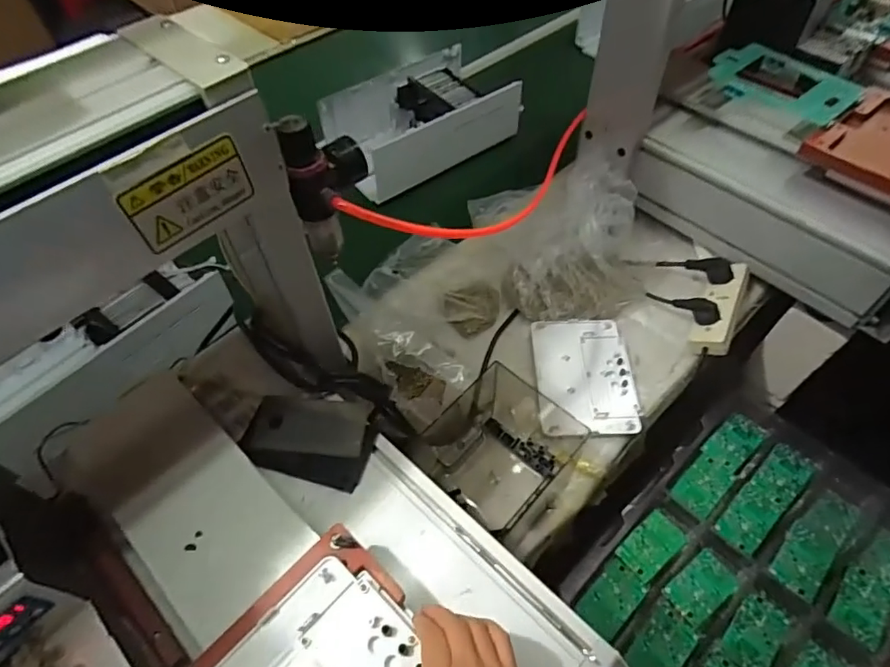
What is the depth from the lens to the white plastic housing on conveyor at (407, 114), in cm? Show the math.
Edge pixels: (356, 184), (522, 101)
Physical size parallel to the image plane ≈ 37.6 cm
Size in the image = sqrt((522 - 356)^2 + (184 - 101)^2) = 186 px
Focal length ≈ 530 px
Distance = focal length * physical size / size in the image = 530 * 37.6 / 186 = 107.1 cm
